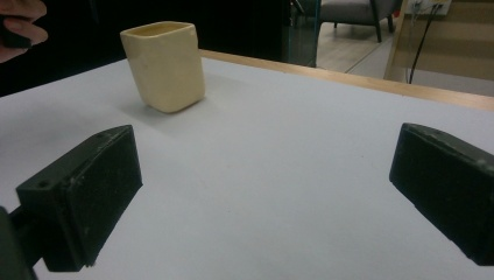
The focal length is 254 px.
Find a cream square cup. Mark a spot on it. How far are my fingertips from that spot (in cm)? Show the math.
Where the fingertips would meet: at (266, 154), depth ≈ 11.2 cm
Cream square cup: at (164, 65), depth ≈ 33.0 cm
Ahead = object depth - fingertip depth = 33.0 - 11.2 = 21.8 cm
Right of the fingertips ≈ -11.5 cm
Down from the fingertips ≈ -10.3 cm
Total distance = √(ahead² + right² + down²) = √(21.8² + (-11.5)² + (-10.3)²) = 26.7 cm
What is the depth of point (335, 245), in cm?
18.7
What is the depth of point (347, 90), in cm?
39.9
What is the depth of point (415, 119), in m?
0.315
